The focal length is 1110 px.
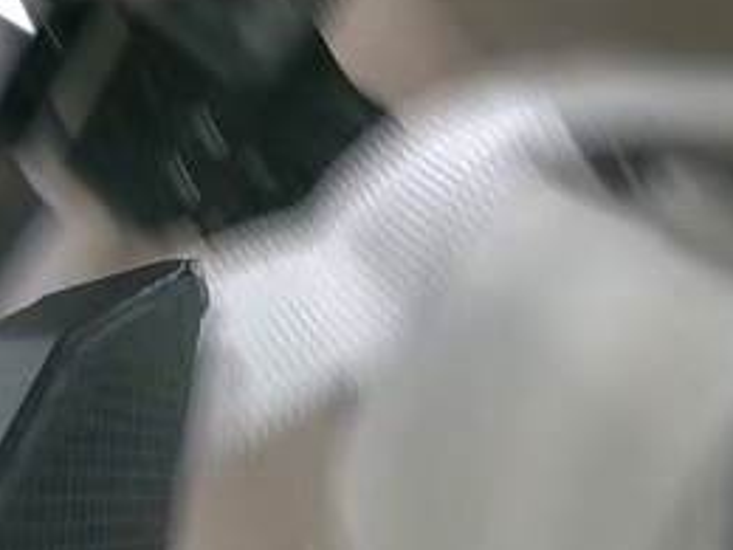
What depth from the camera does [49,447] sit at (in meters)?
0.070

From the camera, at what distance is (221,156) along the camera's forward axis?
0.209 m

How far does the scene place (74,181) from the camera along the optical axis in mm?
208

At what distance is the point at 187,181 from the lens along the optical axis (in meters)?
0.210

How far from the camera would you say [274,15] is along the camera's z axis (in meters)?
0.208

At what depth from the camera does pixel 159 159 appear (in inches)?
8.23

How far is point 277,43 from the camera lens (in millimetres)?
207
